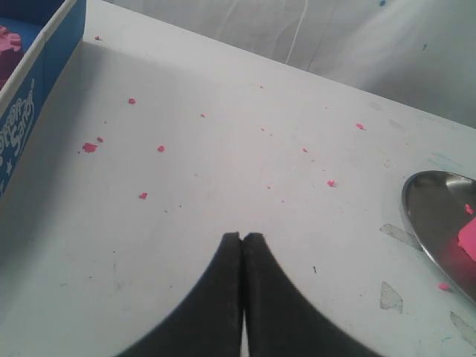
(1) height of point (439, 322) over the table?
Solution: 0 millimeters
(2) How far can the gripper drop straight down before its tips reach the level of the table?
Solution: 148 millimeters
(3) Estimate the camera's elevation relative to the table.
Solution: 241 millimeters
